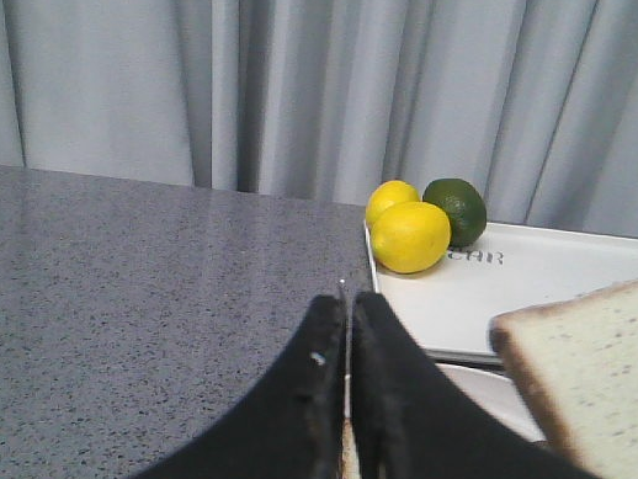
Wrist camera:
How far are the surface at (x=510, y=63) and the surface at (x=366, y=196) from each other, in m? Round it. about 0.23 m
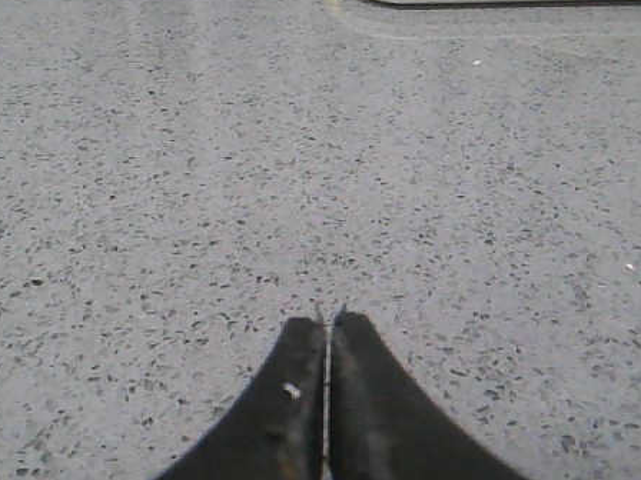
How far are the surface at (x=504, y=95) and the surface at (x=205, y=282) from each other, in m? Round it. about 0.17 m
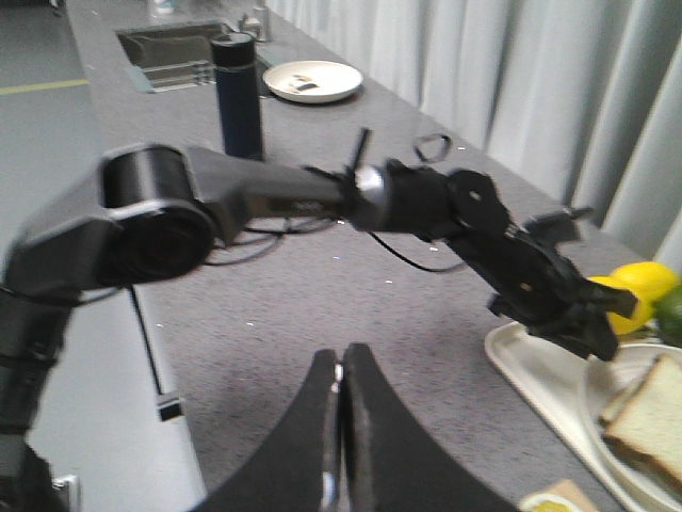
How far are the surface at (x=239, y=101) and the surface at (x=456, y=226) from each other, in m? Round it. about 0.51 m
